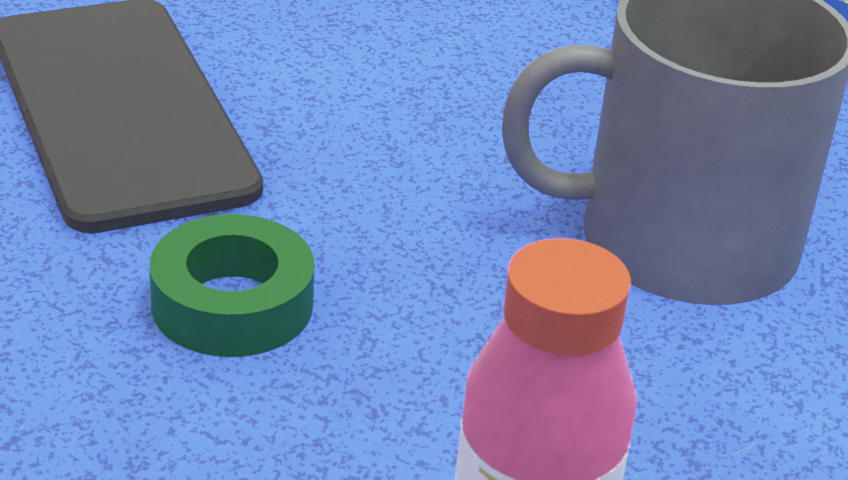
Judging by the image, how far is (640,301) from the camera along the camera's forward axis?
0.589 metres

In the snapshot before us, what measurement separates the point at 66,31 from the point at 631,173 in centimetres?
27.0

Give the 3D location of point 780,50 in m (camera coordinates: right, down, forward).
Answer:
(0.134, -0.071, 0.607)

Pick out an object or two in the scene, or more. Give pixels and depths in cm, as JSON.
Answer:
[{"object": "bottle", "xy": [553, 372], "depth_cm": 39.3}]

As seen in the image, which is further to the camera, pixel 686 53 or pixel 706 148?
pixel 686 53

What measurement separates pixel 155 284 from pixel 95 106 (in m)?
0.133

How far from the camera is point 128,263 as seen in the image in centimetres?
58.6

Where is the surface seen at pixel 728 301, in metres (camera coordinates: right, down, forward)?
(0.111, 0.023, 0.589)

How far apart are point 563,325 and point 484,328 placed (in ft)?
0.614

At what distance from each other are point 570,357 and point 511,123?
0.204m

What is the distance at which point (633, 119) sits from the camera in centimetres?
56.4

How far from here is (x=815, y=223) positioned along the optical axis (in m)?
0.636

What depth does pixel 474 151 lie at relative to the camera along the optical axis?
66.1cm

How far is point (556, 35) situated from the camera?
2.441ft

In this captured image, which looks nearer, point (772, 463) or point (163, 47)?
point (772, 463)

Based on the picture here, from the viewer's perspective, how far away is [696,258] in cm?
57.8

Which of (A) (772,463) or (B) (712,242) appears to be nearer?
(A) (772,463)

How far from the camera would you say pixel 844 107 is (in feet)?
2.328
